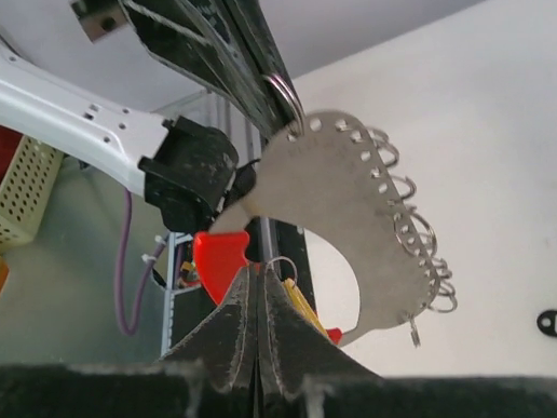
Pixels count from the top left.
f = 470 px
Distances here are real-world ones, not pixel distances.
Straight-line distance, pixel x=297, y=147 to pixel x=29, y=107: 32.3 cm.
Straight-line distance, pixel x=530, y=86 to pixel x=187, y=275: 41.4 cm.
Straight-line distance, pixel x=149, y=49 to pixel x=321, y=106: 44.0 cm.
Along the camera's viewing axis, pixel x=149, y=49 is 18.5 cm out.
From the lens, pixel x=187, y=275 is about 51.0 cm away.
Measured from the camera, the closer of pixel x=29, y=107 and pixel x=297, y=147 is pixel x=297, y=147.
